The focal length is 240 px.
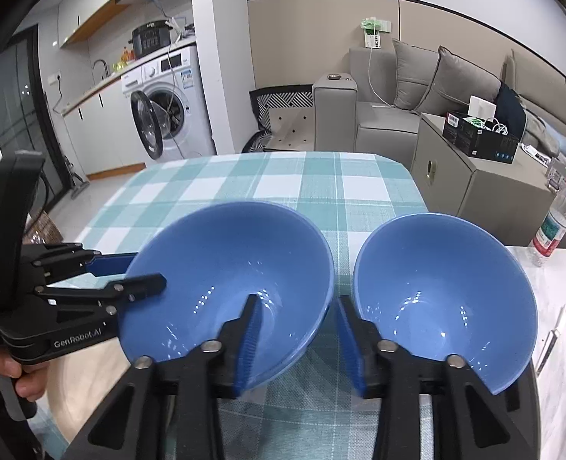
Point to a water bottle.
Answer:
(555,223)

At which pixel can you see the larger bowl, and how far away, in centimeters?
(230,285), 22.8 centimeters

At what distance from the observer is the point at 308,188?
0.397m

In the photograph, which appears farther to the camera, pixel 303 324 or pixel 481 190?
pixel 481 190

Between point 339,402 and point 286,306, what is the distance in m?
0.099

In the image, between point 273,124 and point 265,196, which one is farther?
point 273,124

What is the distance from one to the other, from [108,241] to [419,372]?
0.486 meters

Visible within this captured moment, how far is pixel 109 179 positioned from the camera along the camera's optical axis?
182.3 cm

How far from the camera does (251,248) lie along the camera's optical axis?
227 mm

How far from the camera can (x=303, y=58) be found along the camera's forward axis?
4.444 feet

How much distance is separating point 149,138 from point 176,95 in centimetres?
35.6

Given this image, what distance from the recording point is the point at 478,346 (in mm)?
135

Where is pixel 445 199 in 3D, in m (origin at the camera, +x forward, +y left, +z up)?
(0.506, -0.419, 0.086)

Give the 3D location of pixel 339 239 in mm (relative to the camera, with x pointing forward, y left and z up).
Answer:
(302, -74, -12)

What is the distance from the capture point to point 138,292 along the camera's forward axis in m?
0.150

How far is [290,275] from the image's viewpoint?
0.658 ft

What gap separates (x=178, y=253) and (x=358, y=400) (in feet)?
0.696

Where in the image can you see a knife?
(553, 339)

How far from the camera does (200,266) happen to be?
0.728 ft

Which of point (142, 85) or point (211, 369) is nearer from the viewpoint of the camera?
point (211, 369)

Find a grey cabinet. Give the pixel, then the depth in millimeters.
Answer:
(476,185), 364 millimeters
